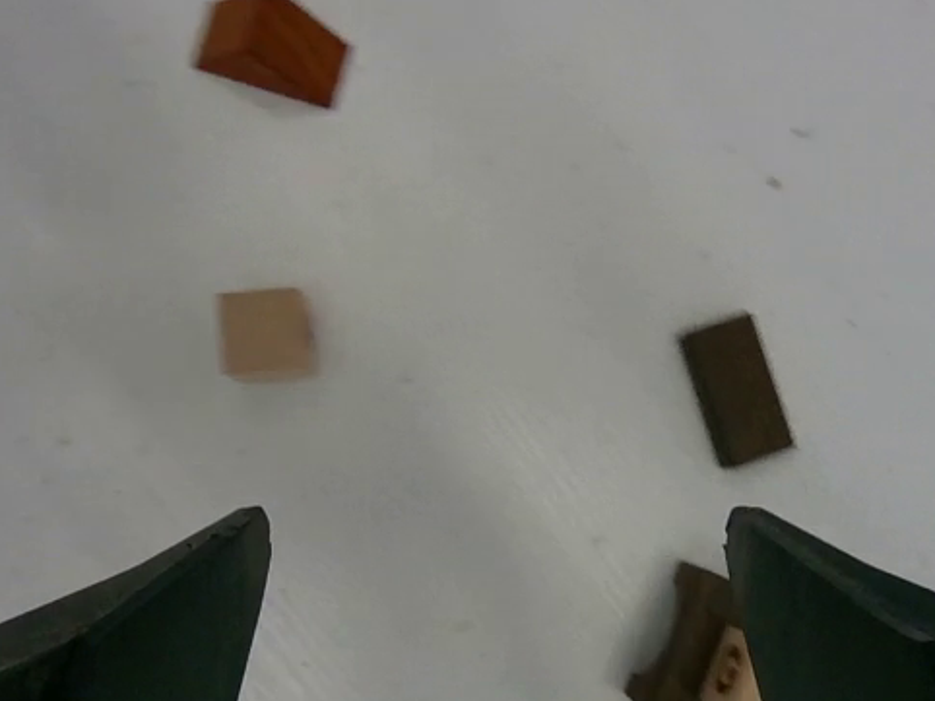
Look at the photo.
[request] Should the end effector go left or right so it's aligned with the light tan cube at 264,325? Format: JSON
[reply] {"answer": "left"}
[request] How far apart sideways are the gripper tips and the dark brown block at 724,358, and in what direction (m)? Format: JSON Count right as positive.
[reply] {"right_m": 0.088}
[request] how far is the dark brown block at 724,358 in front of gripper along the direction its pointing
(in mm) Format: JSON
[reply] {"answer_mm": 135}
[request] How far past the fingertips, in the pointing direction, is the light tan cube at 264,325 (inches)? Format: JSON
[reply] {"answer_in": 4.8}
